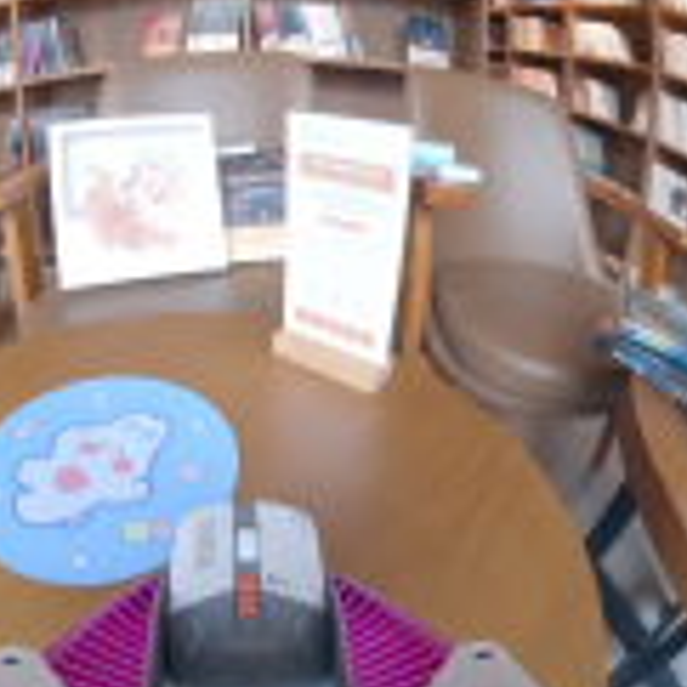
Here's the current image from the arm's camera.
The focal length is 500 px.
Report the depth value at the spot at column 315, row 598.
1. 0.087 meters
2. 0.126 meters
2
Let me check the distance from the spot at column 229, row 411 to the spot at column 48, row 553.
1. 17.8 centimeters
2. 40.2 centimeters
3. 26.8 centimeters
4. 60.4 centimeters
1
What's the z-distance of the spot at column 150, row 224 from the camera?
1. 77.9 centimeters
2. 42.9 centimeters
1
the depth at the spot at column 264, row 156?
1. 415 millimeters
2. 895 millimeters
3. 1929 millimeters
2
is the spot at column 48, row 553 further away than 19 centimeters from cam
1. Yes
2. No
1
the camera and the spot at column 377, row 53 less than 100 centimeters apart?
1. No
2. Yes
1
